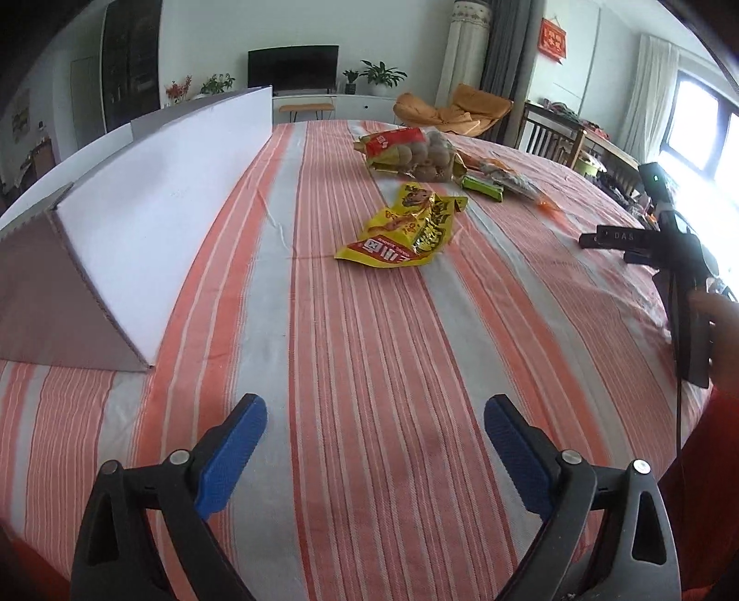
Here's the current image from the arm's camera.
<question>Is the striped tablecloth at 351,352 farther from the camera than the surface at 574,266? (yes/no)</question>
<answer>No.</answer>
<question>Of the green packet at 483,187 and the surface at 476,101, which sits deeper in the scene?</question>
<answer>surface at 476,101</answer>
<question>So which is further, the yellow snack packet at 407,227 or the surface at 264,491?</question>
<answer>yellow snack packet at 407,227</answer>
